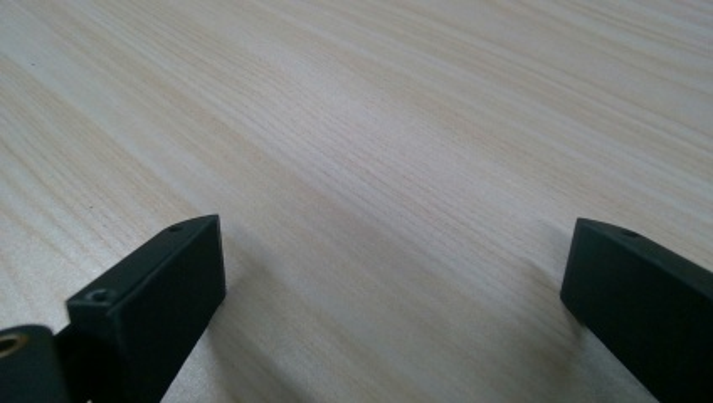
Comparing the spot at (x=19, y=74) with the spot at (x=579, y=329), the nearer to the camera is the spot at (x=579, y=329).
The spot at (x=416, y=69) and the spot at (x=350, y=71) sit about one inch from each other.
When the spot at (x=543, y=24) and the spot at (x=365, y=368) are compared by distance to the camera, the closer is the spot at (x=365, y=368).
